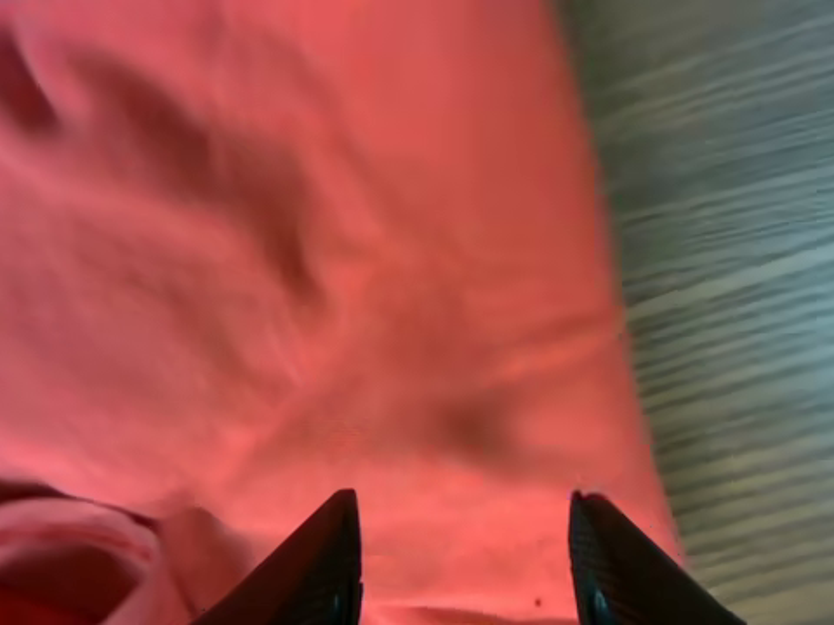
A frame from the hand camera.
distance, fingertips to the red fabric located at (271, 306): 8 centimeters.
